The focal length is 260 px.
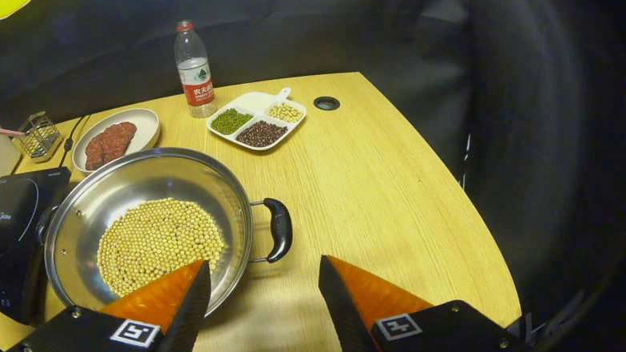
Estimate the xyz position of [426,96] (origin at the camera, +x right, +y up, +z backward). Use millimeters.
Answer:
(370, 266, -718)

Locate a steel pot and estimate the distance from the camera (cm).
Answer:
(120,188), 29.4 cm

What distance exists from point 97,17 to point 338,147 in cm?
64.2

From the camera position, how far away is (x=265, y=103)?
49.9cm

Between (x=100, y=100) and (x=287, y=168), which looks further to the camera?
(x=100, y=100)

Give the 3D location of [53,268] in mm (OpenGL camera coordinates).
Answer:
(-294, -140, -164)

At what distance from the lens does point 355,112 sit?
0.505m

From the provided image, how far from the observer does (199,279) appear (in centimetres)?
11.4

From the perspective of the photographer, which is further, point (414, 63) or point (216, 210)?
point (414, 63)

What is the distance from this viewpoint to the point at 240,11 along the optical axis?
17.51 inches

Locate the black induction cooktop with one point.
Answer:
(5, 224)

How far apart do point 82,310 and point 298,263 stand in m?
0.247

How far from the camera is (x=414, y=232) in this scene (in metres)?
0.316

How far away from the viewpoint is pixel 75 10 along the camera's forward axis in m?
0.267

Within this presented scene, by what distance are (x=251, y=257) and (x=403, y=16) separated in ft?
2.299

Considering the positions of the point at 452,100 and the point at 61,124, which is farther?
the point at 452,100

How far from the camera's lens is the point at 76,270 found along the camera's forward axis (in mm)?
198

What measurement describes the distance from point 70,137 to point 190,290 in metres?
0.570

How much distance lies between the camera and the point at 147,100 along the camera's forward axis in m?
0.552
